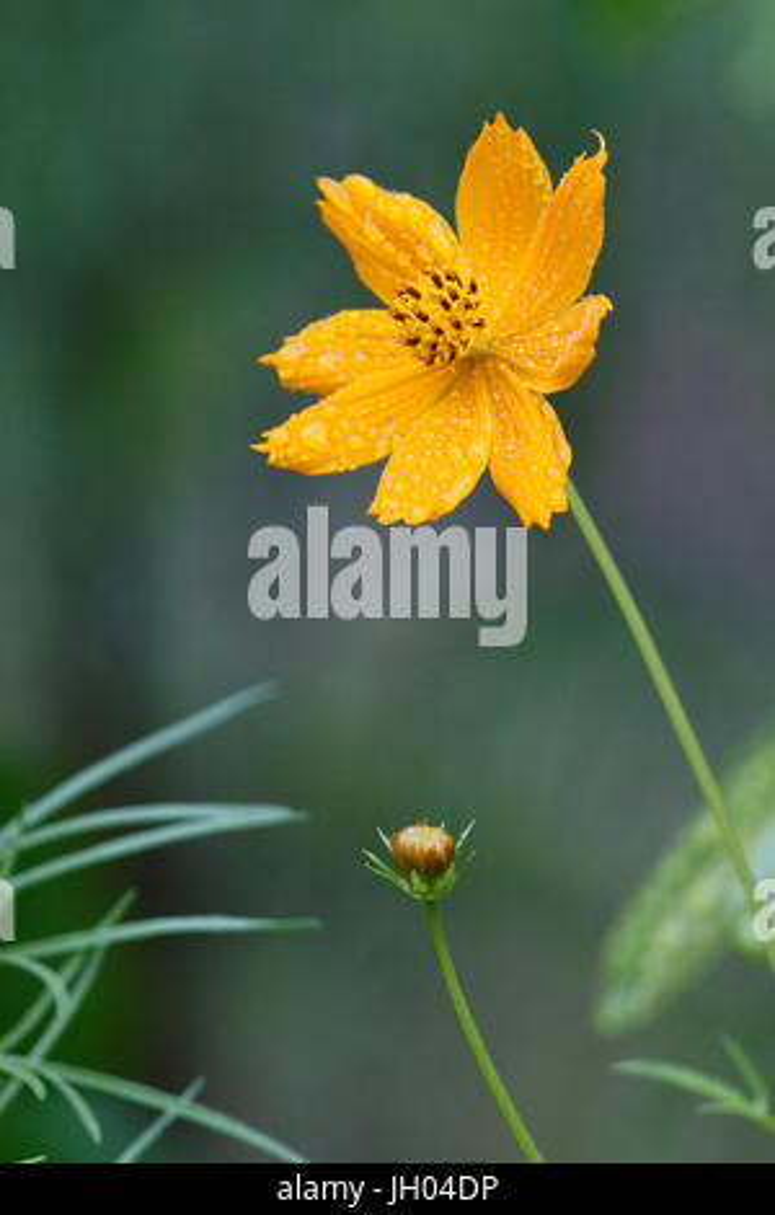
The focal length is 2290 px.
What's the distance to point (375, 226) from the camera position? No need to be exact.
Answer:
0.32 m
So how far away from us is the green stem at pixel (479, 1040) in this picture? No need to be exact.
Answer:
0.30 m
Can you tell how far the yellow-orange petal at pixel (499, 208) is from the camera? No need to be exact.
Answer:
0.31 m
farther from camera: the flower center disc than the thin green leaf at pixel (153, 841)? (yes/no)
Answer:
No
Where along the depth axis is the orange cosmos flower, counting from the camera? No need to be exact.
Answer:
0.32 m
How far from the camera would you say the bud sepal at pixel (422, 859) is? No need to be exact.
Answer:
0.31 m
